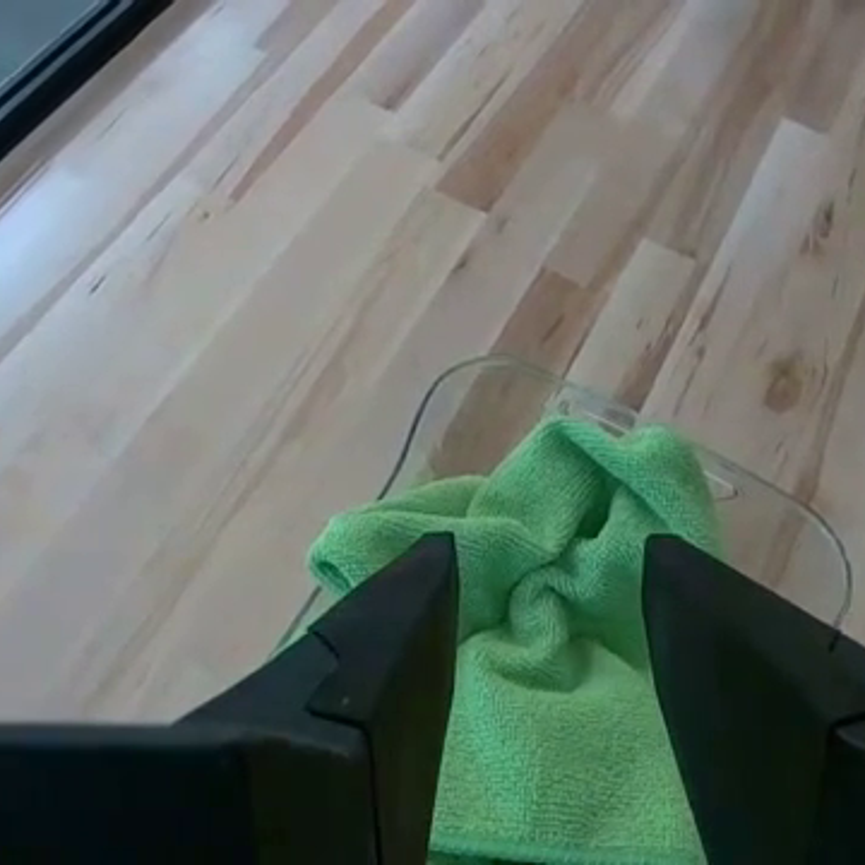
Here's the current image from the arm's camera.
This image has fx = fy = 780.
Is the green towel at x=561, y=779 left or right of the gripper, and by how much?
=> Right 0.011 m.
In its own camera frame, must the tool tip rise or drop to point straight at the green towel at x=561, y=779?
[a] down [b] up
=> a
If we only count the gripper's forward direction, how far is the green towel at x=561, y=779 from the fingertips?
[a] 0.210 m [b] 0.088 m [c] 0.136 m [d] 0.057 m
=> b
